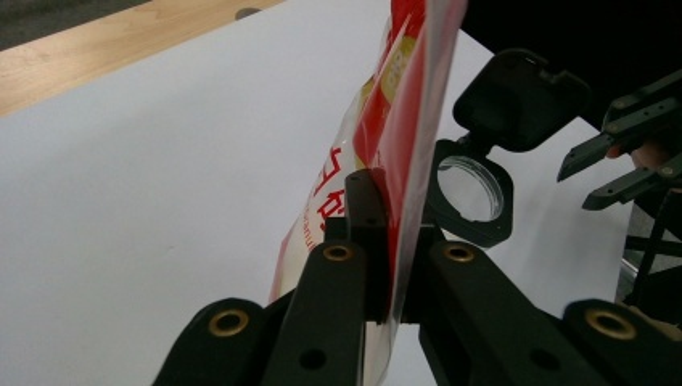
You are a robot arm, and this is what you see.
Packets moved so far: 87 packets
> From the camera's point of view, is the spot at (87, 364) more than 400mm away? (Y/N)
N
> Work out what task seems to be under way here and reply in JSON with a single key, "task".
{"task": "holding a printed plastic packet in a gripper above a white surface"}
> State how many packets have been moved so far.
So far, 87 packets have been moved.
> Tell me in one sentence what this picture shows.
A black gripper holds a red and white plastic packet over a white surface, with a black object that has a round, clear opening and a flap nearby.
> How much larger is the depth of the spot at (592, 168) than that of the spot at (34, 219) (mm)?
220
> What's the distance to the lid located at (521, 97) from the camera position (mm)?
239
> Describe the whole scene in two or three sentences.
A black gripper with brass-coloured fittings pinches a shiny packet with red printing in the middle of the view. Behind it is a white surface with a light wooden edge at the upper left, and a black object with a ring and an open flap sits to the right. Another dark, two-fingered gripper reaches in from the right side, with part of a hand visible by it.
